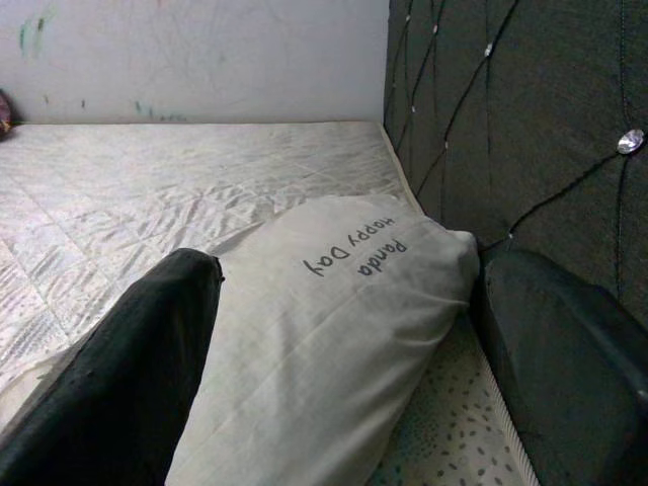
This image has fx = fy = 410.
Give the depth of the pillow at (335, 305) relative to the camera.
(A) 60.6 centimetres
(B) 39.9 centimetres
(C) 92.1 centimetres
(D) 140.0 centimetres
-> B
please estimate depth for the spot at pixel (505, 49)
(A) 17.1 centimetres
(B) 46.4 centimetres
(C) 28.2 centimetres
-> B
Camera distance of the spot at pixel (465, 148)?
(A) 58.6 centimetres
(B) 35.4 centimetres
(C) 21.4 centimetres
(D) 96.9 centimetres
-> A
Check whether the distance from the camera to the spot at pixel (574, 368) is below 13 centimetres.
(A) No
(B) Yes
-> B
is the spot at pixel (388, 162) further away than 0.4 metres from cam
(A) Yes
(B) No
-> A
